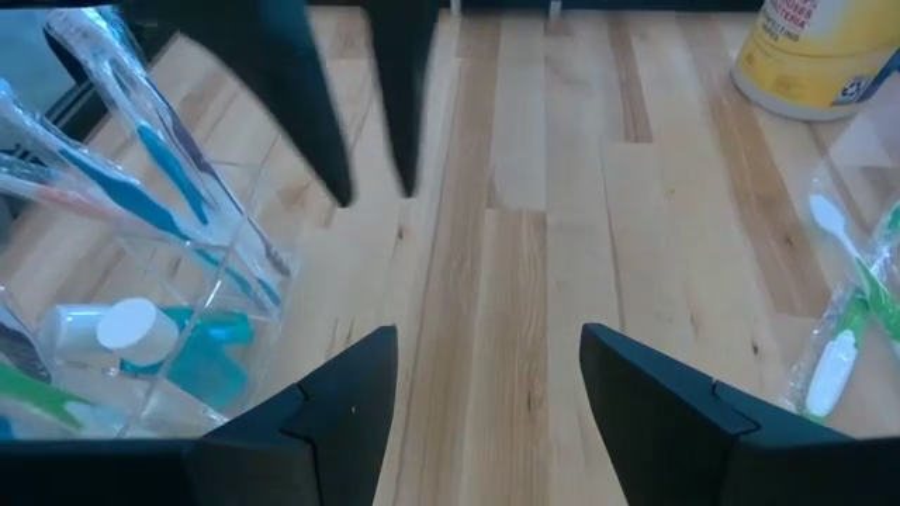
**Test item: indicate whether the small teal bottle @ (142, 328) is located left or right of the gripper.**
left

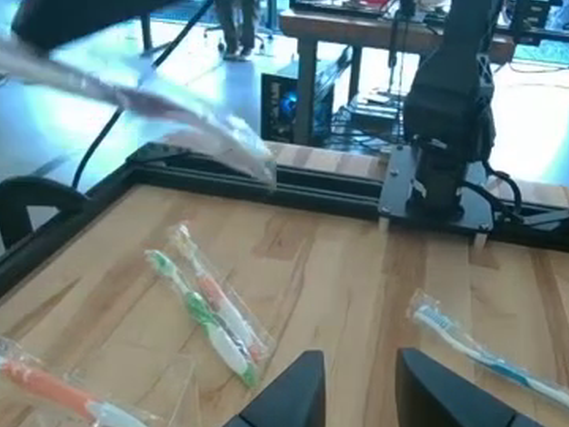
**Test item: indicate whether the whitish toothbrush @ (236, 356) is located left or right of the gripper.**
left

